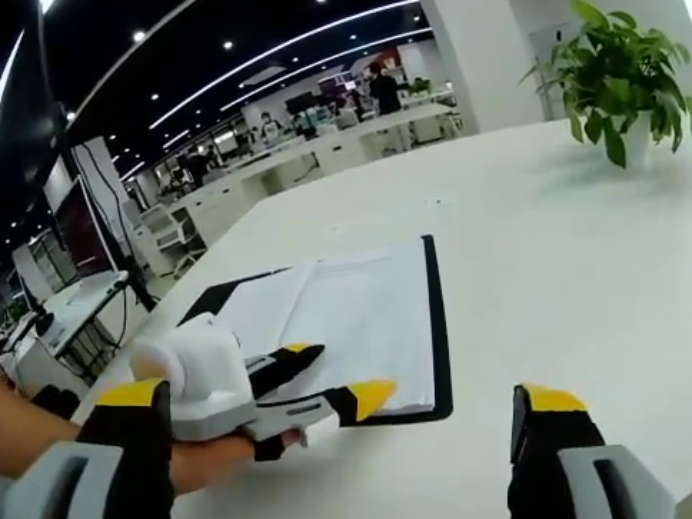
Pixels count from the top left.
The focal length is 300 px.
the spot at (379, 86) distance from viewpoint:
400.4 centimetres
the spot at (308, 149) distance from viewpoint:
257.4 centimetres
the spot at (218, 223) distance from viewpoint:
275.6 centimetres
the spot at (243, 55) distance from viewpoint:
414.7 centimetres
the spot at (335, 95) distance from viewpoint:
461.5 centimetres
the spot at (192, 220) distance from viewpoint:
301.9 centimetres
